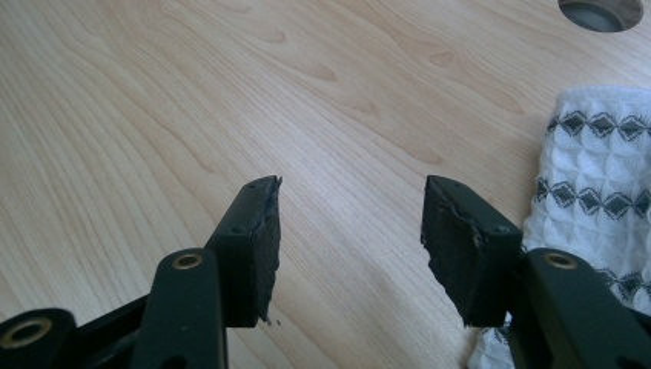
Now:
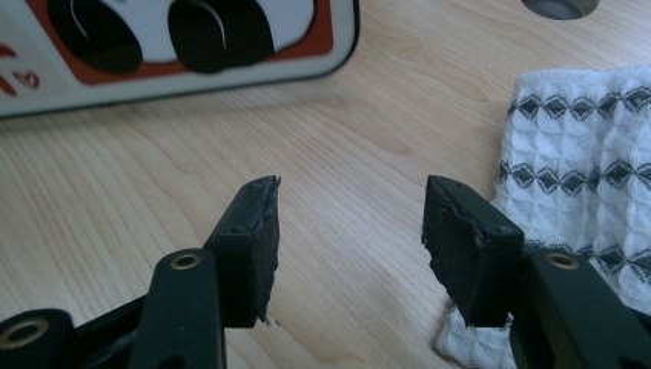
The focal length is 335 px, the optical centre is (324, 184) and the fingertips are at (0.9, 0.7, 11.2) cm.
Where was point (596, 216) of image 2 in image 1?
[644, 243]
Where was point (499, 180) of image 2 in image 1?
[537, 198]
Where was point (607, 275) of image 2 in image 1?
out of view
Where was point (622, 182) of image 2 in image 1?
out of view
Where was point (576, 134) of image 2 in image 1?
[623, 155]
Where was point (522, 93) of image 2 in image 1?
[566, 108]
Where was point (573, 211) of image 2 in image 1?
[616, 235]
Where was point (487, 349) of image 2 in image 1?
out of view
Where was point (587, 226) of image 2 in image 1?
[633, 253]
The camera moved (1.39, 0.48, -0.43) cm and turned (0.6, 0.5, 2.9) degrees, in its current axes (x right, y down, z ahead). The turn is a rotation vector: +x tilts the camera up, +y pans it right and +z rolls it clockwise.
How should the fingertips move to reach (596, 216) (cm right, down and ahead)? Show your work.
Same point in image 1: (644, 243)
Lens distortion: small
Without the rotation = (644, 243) rotated by (-0.6, -0.5, -2.9) degrees = (642, 230)
Shift in x = 642 - 596 = 46 px
Pixels from centre = 642 - 324 = 318 px
Depth = (focal length * move right - pixels from centre * move ahead) / shift = (335 * 1.39 - 318 * (-0.43)) / 46 = (465.65 - (-136.74)) / 46 = 602.39 / 46 = 13.1 cm
Right of the camera: about 10.8 cm
Down from the camera: about 1.3 cm
Offset = (right, down, depth) - fingertips = (10.8, 1.3, 13.1) - (0.9, 0.7, 11.2) = (9.9, 0.6, 1.9) cm
Between the fingers? no
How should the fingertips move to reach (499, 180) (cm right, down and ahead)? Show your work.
Same point in image 1: (537, 198)
Lens distortion: small
Without the rotation = (537, 198) rotated by (-0.6, -0.5, -2.9) degrees = (534, 191)
Shift in x = 534 - 499 = 35 px
Pixels from centre = 534 - 324 = 210 px
Depth = (focal length * move right - pixels from centre * move ahead) / shift = (335 * 1.39 - 210 * (-0.43)) / 35 = (465.65 - (-90.3)) / 35 = 555.95 / 35 = 15.9 cm
Right of the camera = (x - centre x) * depth / focal length = (499 - 324) * 15.9 / 335 = 8.3 cm
Down from the camera = (y - centre y) * depth / focal length = (180 - 184) * 15.9 / 335 = -0.2 cm
Offset = (right, down, depth) - fingertips = (8.3, -0.2, 15.9) - (0.9, 0.7, 11.2) = (7.4, -0.9, 4.7) cm
Between the fingers? no
